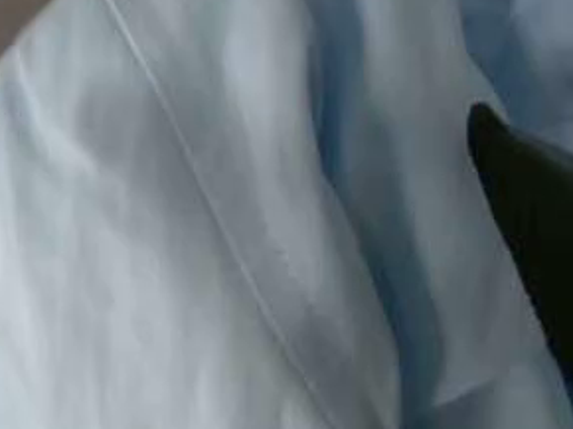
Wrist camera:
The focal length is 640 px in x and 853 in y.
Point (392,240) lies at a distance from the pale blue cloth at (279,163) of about 3.0 cm.
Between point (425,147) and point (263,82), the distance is 3.7 cm.
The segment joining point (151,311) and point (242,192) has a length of 2.8 cm.
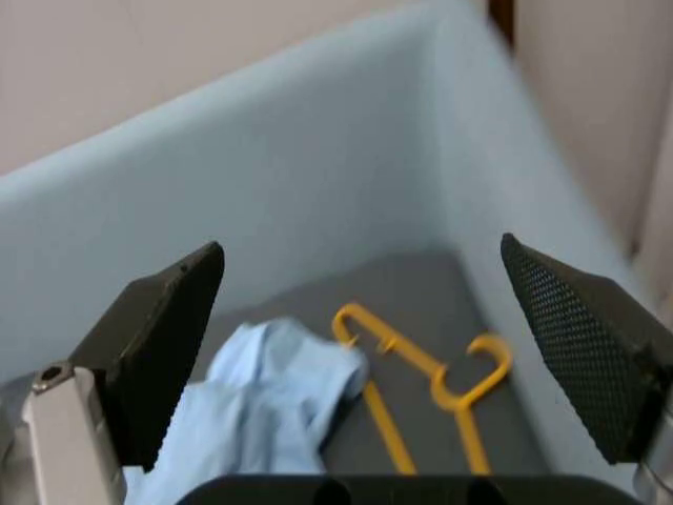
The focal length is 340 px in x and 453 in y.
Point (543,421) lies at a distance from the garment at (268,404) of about 36.4 cm.
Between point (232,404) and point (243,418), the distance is 2.1 cm.
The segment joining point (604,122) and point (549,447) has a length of 76.3 cm.
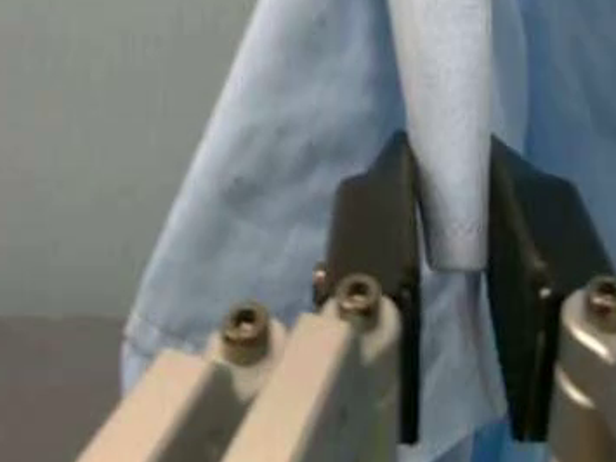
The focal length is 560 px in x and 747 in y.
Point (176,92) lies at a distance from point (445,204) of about 50.5 cm.
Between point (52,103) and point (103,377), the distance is 22.2 cm.
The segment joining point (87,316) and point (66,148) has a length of 13.0 cm.
